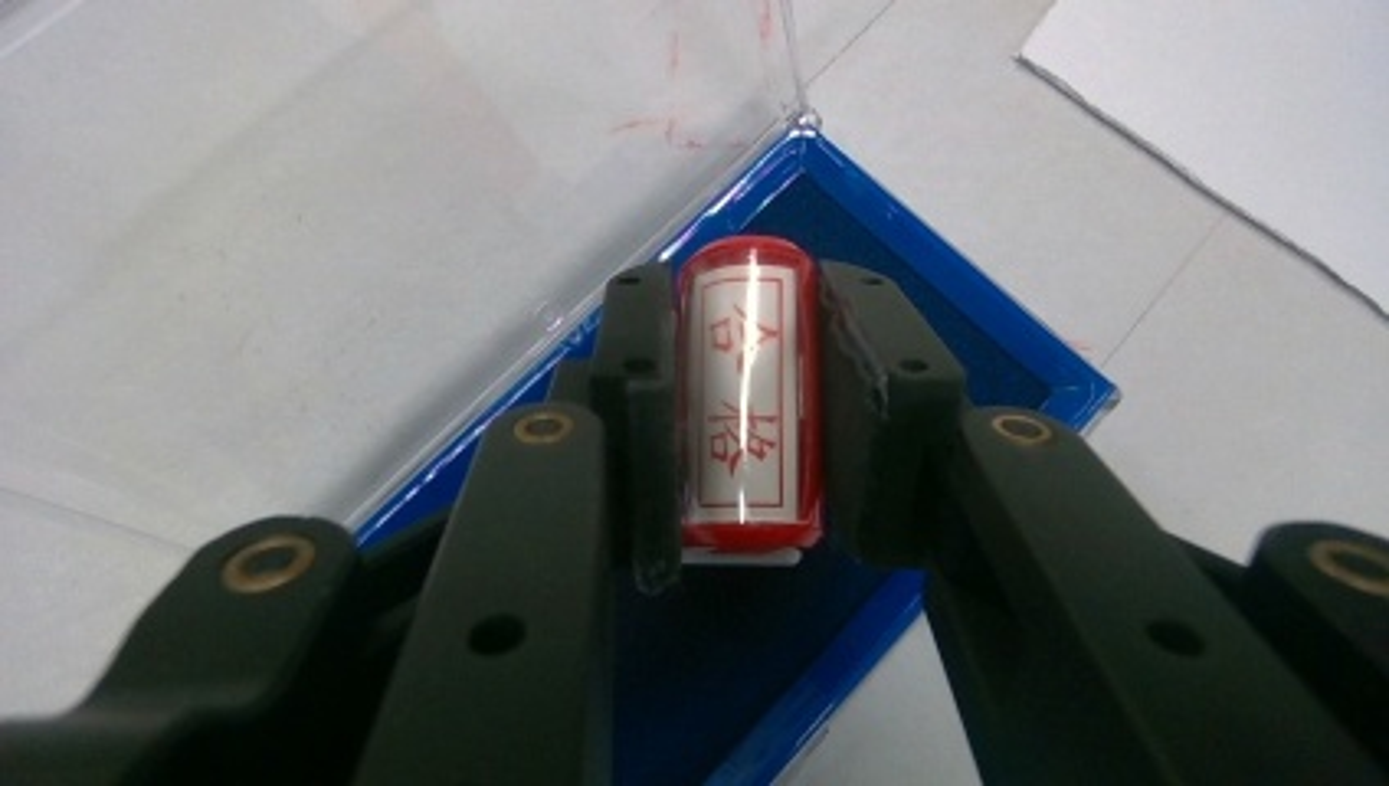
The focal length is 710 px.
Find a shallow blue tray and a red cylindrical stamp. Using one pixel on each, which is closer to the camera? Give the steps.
Shallow blue tray: pixel (755, 646), depth ≈ 12.6 cm
Red cylindrical stamp: pixel (748, 342), depth ≈ 10.5 cm
Comparison: 10.5 < 12.6
Closer: red cylindrical stamp
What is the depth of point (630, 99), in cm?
16.6
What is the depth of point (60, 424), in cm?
14.9
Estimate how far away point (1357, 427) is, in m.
0.149
